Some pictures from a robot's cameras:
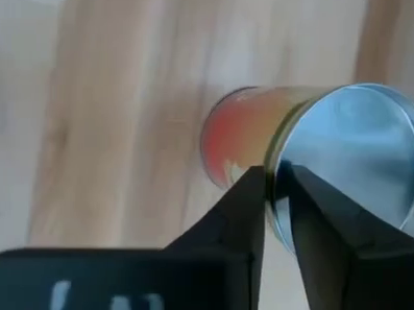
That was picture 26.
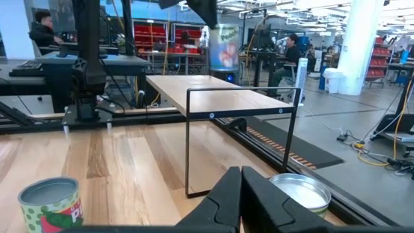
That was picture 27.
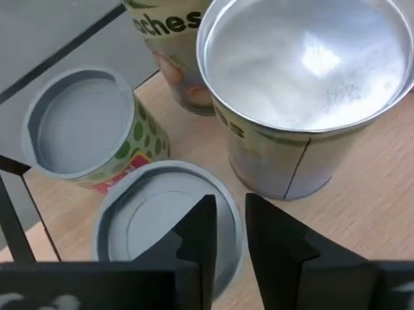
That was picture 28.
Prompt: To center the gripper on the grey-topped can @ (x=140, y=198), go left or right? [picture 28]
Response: Left

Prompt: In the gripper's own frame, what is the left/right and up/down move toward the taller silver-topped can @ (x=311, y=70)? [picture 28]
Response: Right: 2.3 cm; up: 5.1 cm

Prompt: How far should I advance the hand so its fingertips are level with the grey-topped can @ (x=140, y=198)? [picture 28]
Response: 1.6 cm

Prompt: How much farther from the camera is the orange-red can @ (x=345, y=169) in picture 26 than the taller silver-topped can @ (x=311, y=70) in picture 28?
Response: 3.5 cm

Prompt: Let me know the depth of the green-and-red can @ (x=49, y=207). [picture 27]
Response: 27.7 cm

